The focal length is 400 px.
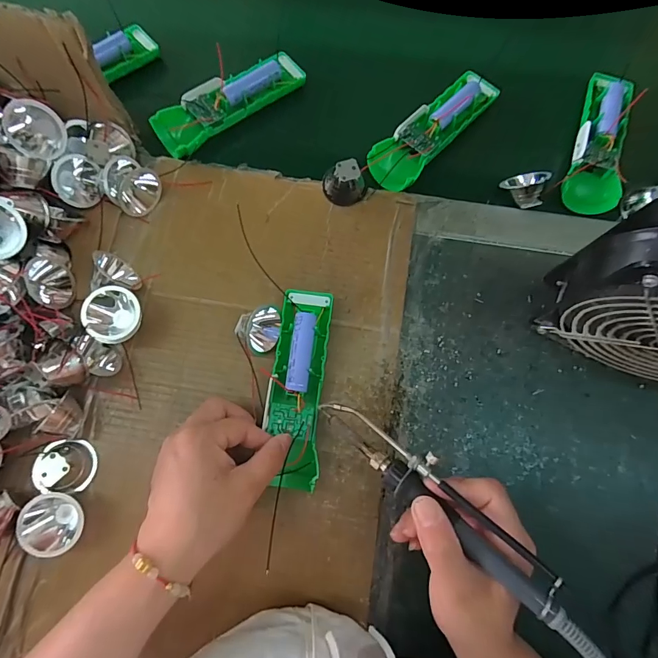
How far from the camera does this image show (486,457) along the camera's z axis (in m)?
0.34

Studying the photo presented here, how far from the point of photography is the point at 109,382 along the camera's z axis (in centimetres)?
34.5

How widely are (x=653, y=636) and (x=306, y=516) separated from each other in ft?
0.89

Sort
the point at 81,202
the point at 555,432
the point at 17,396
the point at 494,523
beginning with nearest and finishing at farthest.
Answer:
the point at 494,523
the point at 17,396
the point at 555,432
the point at 81,202

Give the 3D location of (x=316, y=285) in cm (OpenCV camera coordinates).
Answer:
(-1.1, -3.9, 36.3)

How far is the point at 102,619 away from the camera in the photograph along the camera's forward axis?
212mm

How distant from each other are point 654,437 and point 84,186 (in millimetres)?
544

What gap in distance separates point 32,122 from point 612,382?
52.8 cm

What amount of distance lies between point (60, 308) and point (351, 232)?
26.3 cm

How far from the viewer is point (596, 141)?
36.2 cm

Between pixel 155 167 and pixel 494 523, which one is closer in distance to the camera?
pixel 494 523

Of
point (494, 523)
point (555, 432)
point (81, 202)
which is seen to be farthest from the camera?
point (81, 202)

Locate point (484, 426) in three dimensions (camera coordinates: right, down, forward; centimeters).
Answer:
(13.4, 8.4, 34.6)

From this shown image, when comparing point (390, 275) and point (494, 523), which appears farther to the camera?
point (390, 275)

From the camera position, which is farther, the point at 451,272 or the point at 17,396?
the point at 451,272

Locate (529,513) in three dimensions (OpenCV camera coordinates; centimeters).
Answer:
(16.5, 15.1, 33.1)

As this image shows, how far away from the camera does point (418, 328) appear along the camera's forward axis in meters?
0.36

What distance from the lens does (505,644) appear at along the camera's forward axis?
0.790ft

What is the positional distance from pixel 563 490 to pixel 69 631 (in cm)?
35.4

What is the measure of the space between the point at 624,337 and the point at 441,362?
134 mm

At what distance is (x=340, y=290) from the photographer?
1.192 ft

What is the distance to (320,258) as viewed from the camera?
1.216 ft

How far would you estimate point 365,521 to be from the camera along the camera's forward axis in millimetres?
323
